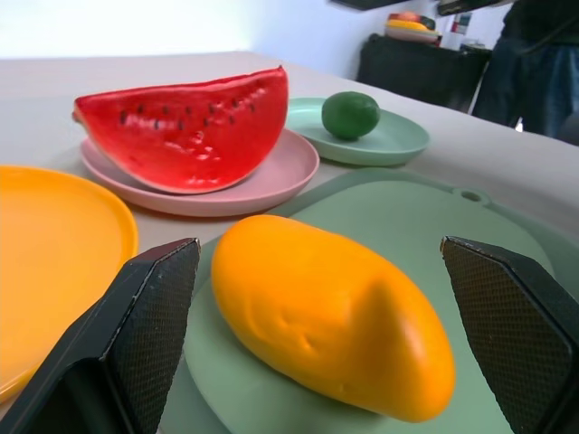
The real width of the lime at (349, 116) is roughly 2.5 inches.
